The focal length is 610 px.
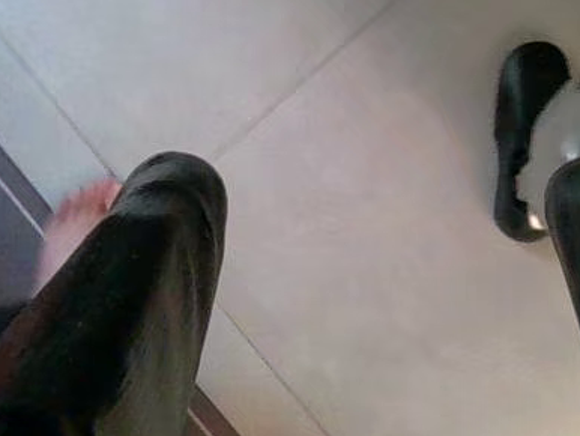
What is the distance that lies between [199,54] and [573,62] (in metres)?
0.367

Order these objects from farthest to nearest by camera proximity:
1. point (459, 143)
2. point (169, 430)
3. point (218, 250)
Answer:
point (459, 143), point (218, 250), point (169, 430)

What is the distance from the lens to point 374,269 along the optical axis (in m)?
0.629

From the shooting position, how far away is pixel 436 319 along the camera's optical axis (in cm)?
62.7

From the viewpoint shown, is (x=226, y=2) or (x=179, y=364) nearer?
(x=179, y=364)

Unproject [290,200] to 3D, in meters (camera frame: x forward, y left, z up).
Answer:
(0.632, -0.002, 0.018)

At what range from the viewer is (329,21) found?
58.1 cm

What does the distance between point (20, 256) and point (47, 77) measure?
0.649 ft

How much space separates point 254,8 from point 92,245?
1.846 ft

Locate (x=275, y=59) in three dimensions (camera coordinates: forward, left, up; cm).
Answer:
(60.2, 1.4, 15.8)

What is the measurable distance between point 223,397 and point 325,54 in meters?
0.387

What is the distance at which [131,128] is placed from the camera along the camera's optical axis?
65.3cm

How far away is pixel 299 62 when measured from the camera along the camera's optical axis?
1.959 ft

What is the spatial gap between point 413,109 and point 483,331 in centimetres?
23.8

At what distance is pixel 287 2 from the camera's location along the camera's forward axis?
0.587 meters

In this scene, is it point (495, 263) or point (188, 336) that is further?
point (495, 263)

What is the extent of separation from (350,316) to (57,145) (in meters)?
0.363

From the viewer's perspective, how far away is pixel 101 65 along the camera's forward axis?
2.120 feet

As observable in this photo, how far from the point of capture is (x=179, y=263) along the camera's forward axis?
0.078 metres

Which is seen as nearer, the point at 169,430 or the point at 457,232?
the point at 169,430

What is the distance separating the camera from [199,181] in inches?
3.67

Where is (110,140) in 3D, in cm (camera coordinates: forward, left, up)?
(66.1, 18.9, 8.3)

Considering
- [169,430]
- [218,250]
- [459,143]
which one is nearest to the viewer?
[169,430]
